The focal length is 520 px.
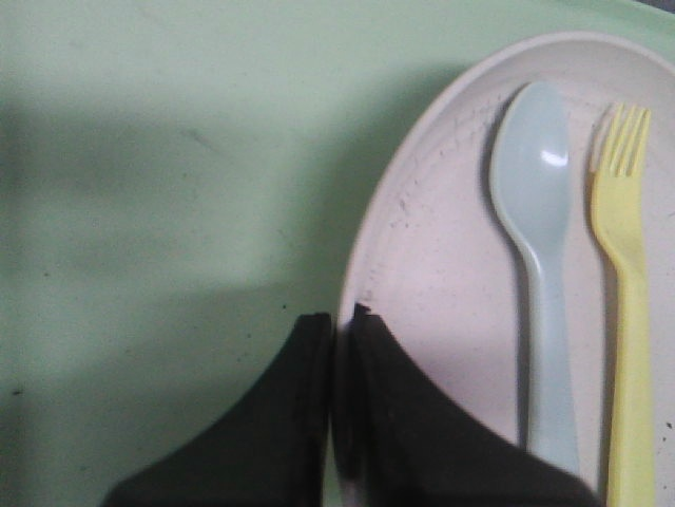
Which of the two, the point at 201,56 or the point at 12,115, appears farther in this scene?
the point at 201,56

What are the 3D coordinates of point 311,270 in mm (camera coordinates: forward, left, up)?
(163, 8, -13)

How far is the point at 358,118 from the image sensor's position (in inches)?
7.21

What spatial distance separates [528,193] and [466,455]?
13.4cm

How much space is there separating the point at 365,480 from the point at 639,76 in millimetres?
175

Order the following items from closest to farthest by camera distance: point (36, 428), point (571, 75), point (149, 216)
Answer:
point (36, 428) → point (149, 216) → point (571, 75)

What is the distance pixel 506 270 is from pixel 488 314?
0.018 metres

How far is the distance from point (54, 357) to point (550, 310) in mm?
153

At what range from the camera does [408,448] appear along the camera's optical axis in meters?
0.067

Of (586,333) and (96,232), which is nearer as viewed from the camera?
(96,232)

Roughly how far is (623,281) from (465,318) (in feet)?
0.243

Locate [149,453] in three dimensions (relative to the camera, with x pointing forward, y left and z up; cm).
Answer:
(13.1, 4.8, -5.6)

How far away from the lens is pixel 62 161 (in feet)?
0.444

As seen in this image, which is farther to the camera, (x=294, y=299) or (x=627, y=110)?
(x=627, y=110)

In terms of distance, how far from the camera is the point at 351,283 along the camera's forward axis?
0.425 feet

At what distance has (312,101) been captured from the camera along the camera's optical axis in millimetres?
176

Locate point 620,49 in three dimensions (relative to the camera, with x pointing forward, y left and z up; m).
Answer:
(0.175, -0.095, 0.061)

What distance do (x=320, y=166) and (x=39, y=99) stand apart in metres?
0.081

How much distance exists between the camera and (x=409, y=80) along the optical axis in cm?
19.9

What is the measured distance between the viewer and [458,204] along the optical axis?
6.82 inches

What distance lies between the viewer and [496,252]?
7.12 inches

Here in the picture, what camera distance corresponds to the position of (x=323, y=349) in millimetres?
107

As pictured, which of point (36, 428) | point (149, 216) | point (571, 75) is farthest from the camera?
point (571, 75)
